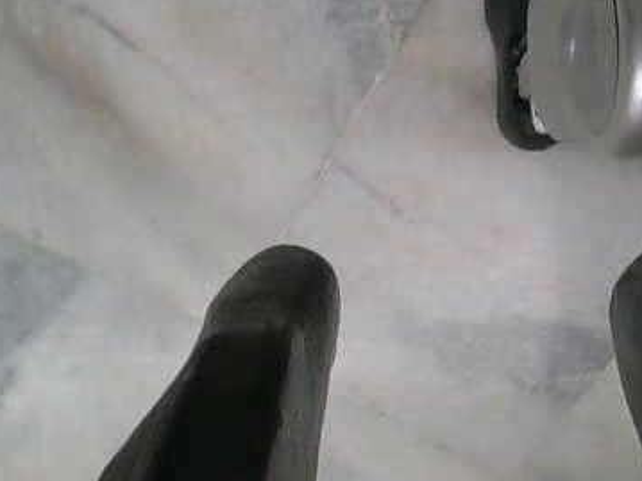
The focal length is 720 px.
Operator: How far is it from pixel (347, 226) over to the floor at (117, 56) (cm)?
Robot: 22.6 cm
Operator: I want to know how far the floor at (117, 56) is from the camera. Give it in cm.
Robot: 59.0 cm
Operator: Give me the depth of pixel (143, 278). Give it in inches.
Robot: 25.8 in
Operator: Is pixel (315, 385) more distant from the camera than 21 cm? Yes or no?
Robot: no
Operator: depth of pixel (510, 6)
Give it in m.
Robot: 0.515 m
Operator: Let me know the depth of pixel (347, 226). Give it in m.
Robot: 0.612 m
